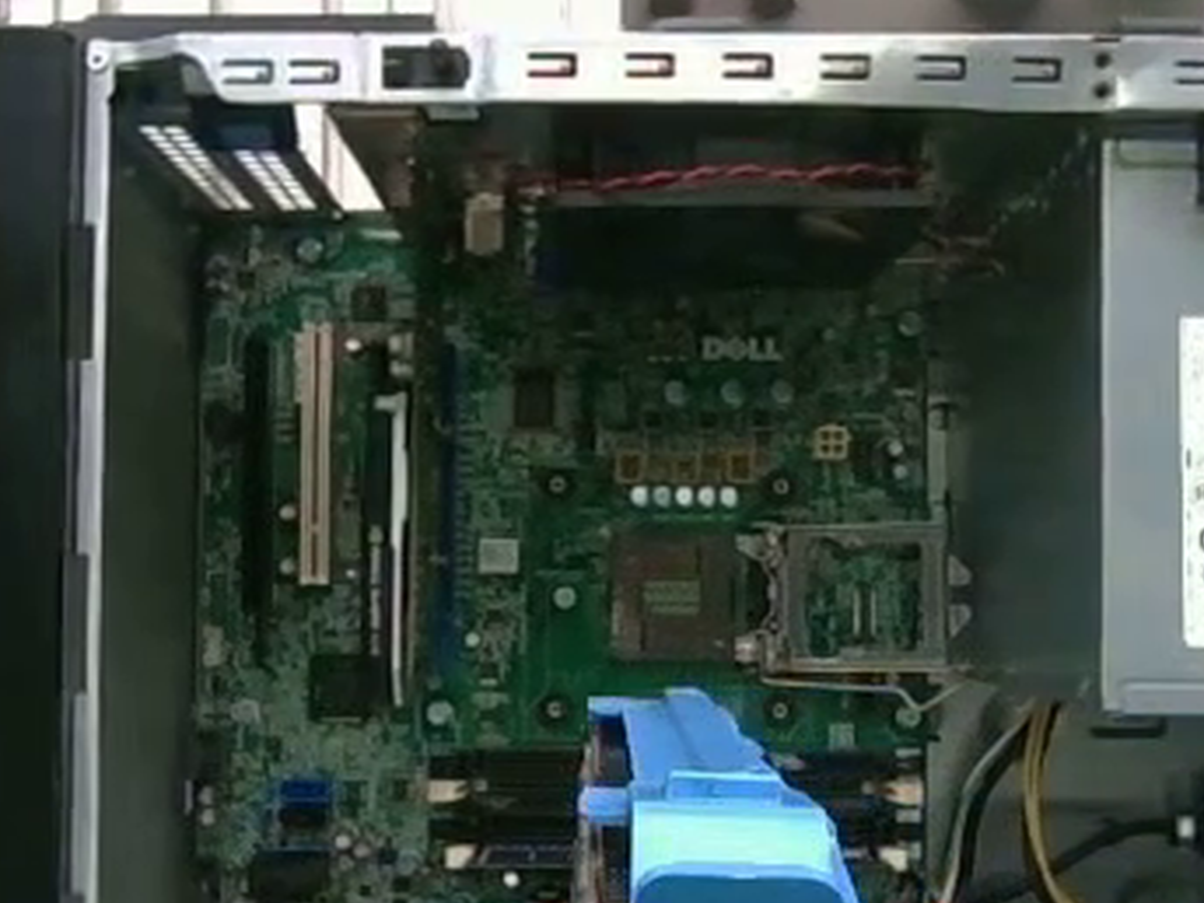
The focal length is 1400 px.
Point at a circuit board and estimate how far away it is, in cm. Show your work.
Location: (502, 502)
Edges: (202, 580), (944, 589)
Span in pixels = √((944 − 202)² + (589 − 580)²) = 742 px
Actual span ≈ 24.4 cm
Depth = focal length × actual span ÷ span in pixels = 1400 × 24.4 ÷ 742 = 46.0 cm
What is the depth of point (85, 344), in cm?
31.5
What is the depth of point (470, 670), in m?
0.465
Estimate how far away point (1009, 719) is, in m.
0.473
